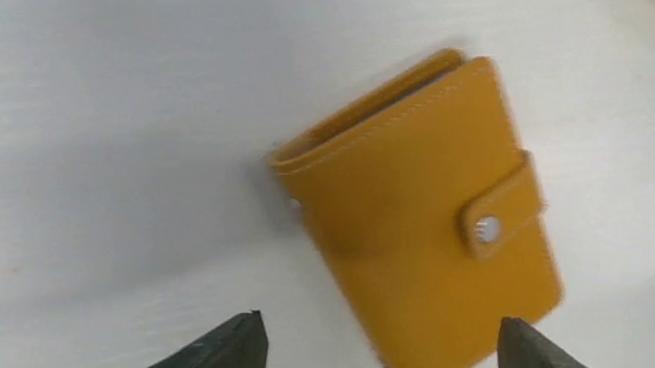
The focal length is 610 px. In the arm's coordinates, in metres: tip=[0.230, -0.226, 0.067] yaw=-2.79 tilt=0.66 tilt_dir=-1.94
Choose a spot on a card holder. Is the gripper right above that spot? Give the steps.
Card holder: pixel (404, 174)
Spot straight below the gripper: (309, 246)
Error right in the picture ≈ 0.030 m
Error up in the picture ≈ 0.023 m
Picture right, in the arm's axes = (cos(yaw), sin(yaw)) = (cos(-2.79), sin(-2.79)) = (-0.939, -0.344)
Picture up, in the arm's axes = (-sin(yaw), cos(yaw)) = (0.344, -0.939)
Move = error right × picture right + error up × picture up = 0.030 × (-0.939, -0.344) + 0.023 × (0.344, -0.939) = (-0.020, -0.032) m
New position = tip + move = (0.230, -0.226) + (-0.020, -0.032) = (0.210, -0.258) m
Length of the move = √((-0.020)² + (-0.032)²) = 0.038 m
Lined up (within 0.02 m)? 0.038 ≥ 0.02, so no
